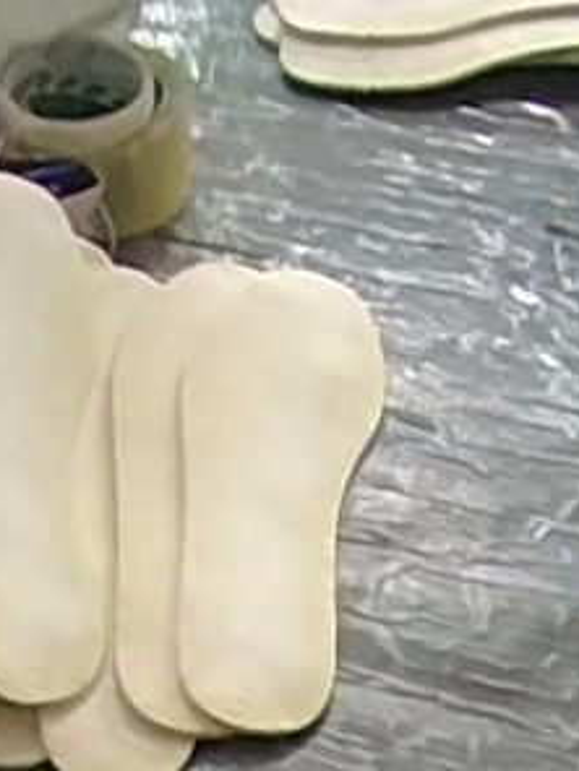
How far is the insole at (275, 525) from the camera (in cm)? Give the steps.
Opposite edges: (273, 271), (284, 734)
Real size ~ 21.3 cm
Size in the image = sqrt((284 - 273)**2 + (734 - 271)**2) = 463 px
Focal length ~ 1460 px
Distance = focal length * real size / size in the image = 1460 * 21.3 / 463 = 67.2 cm
